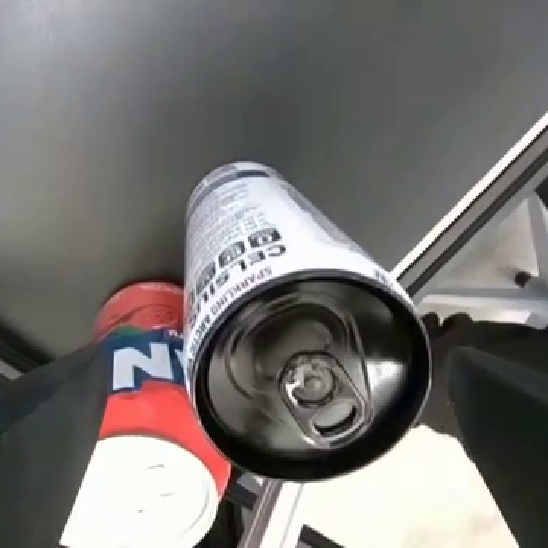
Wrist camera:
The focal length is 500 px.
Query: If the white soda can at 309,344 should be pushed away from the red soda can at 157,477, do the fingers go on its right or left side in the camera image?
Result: left
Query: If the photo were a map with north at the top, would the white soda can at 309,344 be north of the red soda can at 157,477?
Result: yes
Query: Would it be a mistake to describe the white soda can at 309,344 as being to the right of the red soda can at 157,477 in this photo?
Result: no
